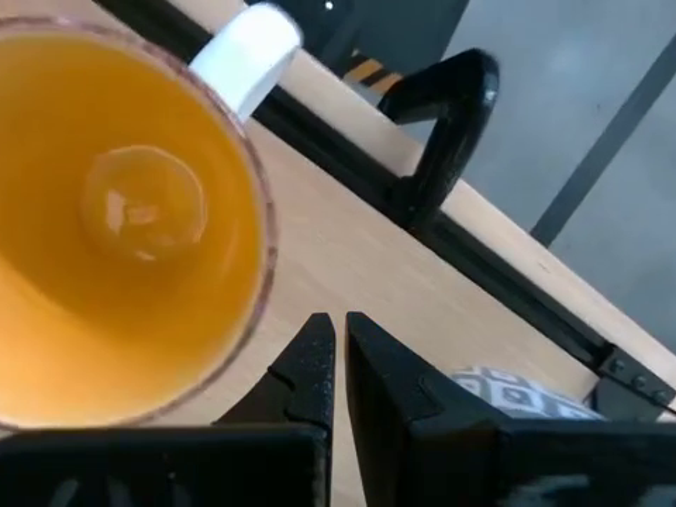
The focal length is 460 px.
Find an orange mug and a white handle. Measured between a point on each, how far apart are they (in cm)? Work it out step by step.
Orange mug: pixel (2, 127), depth ≈ 10.5 cm
White handle: pixel (240, 64), depth ≈ 11.1 cm
Offset in the image plane ≈ 5.7 cm
Depth offset = 11.1 − 10.5 = 0.6 cm
Total distance = √(offset in the image plane² + depth offset²) = √(5.7² + 0.6²) = 5.7 cm
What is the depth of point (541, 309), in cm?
25.6
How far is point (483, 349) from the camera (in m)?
0.228
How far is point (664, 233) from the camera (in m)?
1.223
